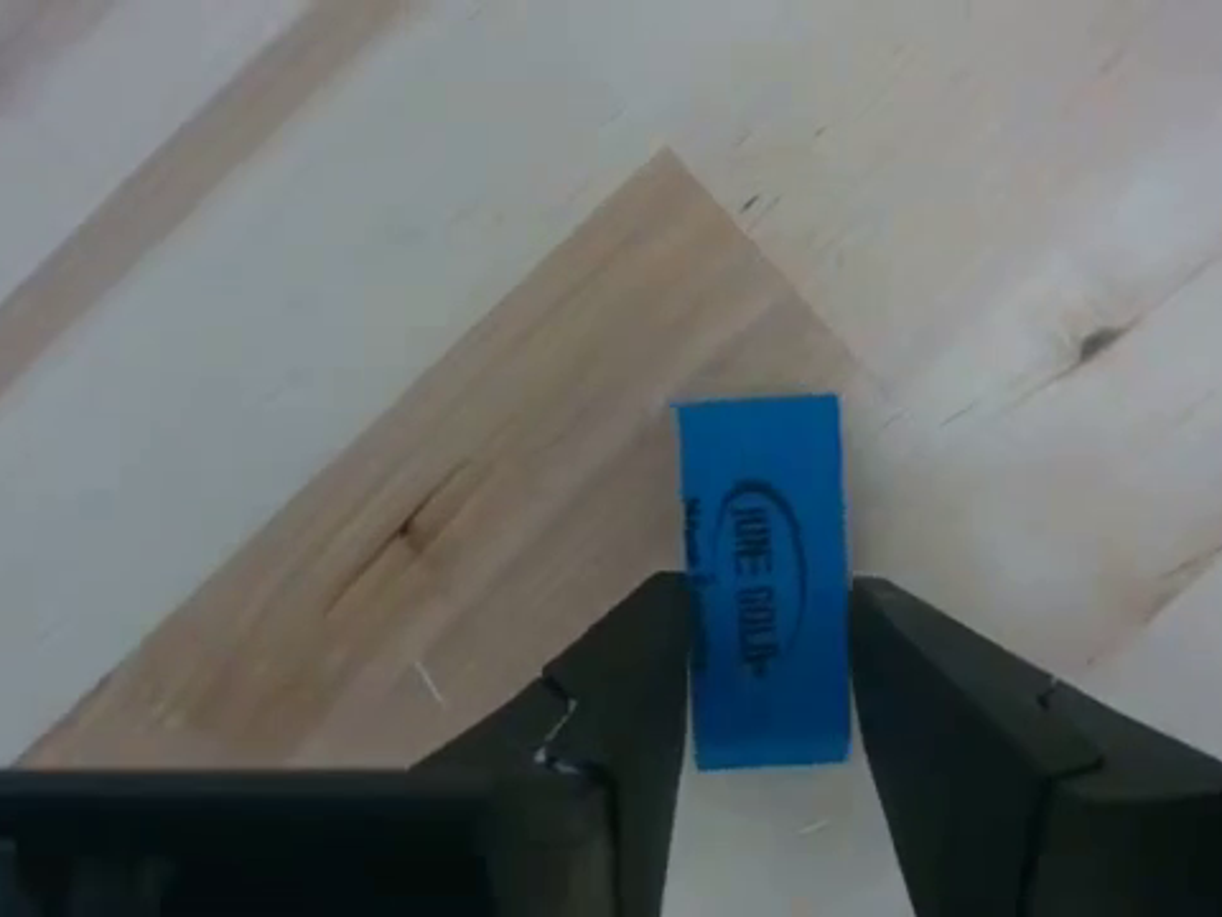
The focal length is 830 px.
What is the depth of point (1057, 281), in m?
0.094
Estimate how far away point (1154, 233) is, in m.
0.094
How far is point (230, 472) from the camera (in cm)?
9.6
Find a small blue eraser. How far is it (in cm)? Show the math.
Position in the image: (765, 574)
Opposite edges: (758, 399), (777, 765)
Span in the image = √((777 - 758)² + (765 - 399)²) = 366 px
Actual span ≈ 4.1 cm
Depth = focal length · actual span / span in the image = 830 · 4.1 / 366 = 9.3 cm
